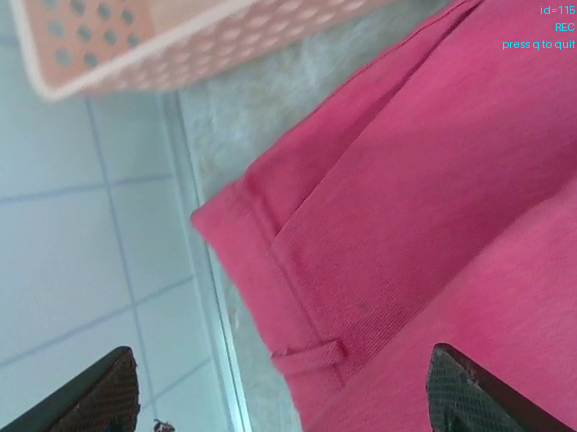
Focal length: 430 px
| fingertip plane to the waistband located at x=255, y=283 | 6 inches |
